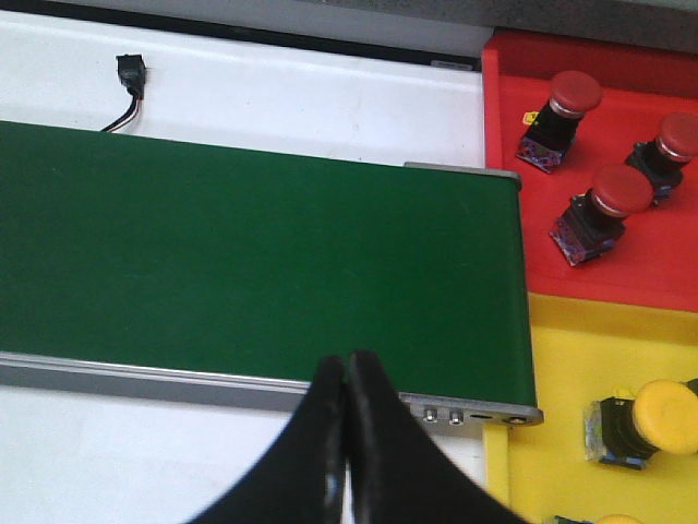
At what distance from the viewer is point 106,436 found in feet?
1.07

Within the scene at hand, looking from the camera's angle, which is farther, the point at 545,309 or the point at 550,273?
the point at 550,273

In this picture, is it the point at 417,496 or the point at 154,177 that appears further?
the point at 154,177

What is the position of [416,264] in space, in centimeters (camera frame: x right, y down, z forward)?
(4.2, 0.9, 31.9)

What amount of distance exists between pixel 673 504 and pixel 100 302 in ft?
1.17

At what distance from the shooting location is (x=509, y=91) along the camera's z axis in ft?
1.60

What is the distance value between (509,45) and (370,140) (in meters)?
0.15

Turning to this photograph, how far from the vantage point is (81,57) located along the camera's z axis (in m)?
0.47

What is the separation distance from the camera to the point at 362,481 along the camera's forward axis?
0.247 feet

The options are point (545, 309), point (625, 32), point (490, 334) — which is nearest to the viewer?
point (490, 334)

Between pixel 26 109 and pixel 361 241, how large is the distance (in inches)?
12.36

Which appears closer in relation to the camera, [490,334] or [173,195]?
[490,334]

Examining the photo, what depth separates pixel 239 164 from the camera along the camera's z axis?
344 millimetres

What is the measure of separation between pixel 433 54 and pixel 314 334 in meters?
0.33

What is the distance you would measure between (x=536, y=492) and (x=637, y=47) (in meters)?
0.36

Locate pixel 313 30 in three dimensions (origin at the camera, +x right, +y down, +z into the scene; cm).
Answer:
(-2.9, -20.0, 49.2)

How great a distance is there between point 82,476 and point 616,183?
371 millimetres

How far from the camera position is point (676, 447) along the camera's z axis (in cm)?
27.3

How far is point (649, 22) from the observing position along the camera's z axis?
42.7 centimetres

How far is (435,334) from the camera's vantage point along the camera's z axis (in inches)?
11.77

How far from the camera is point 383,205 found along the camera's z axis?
1.108 ft

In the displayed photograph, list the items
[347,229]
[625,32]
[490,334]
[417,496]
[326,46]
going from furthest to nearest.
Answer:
[326,46]
[625,32]
[347,229]
[490,334]
[417,496]

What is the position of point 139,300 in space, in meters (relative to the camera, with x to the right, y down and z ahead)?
(-0.113, 0.028, 0.296)
